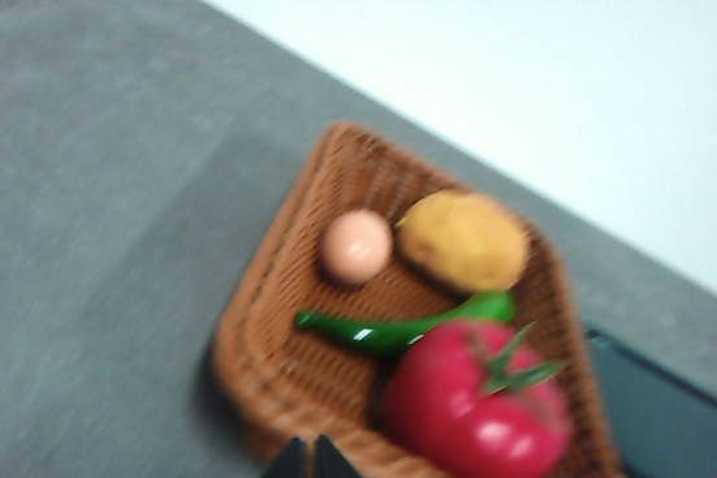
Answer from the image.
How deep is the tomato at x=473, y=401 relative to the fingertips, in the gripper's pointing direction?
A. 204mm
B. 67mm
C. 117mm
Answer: C
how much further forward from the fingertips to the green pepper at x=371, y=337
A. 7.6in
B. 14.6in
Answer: A
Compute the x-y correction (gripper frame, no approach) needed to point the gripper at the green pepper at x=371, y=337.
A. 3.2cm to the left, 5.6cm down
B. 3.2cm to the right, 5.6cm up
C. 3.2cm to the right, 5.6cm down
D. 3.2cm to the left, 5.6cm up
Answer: C
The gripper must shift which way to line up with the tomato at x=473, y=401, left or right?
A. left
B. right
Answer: B
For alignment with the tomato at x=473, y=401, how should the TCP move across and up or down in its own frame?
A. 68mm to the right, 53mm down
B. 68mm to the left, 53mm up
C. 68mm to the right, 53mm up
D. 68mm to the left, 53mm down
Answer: A
